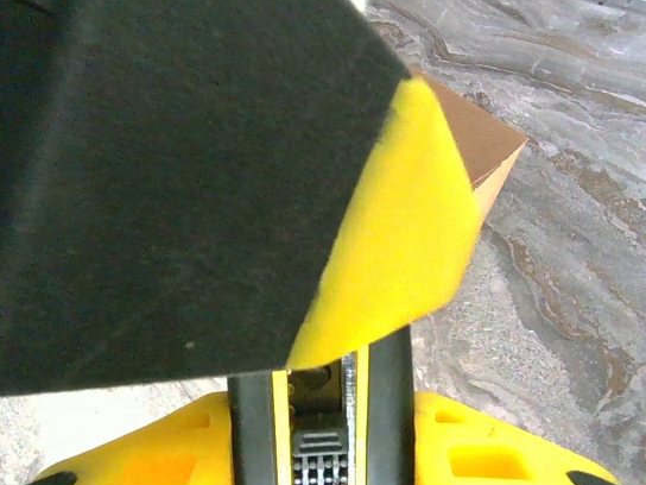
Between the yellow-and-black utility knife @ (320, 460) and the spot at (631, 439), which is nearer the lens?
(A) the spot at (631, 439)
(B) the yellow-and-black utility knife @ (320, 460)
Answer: (B) the yellow-and-black utility knife @ (320, 460)
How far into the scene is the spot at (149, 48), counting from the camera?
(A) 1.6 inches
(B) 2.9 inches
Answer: (A) 1.6 inches
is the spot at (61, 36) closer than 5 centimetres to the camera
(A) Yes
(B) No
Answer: (A) Yes
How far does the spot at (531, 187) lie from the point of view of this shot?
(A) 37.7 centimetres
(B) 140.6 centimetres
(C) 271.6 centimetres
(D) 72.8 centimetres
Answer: (A) 37.7 centimetres
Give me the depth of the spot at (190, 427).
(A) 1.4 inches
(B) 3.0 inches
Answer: (B) 3.0 inches
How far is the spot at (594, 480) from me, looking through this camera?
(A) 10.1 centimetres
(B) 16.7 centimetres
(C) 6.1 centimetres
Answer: (C) 6.1 centimetres
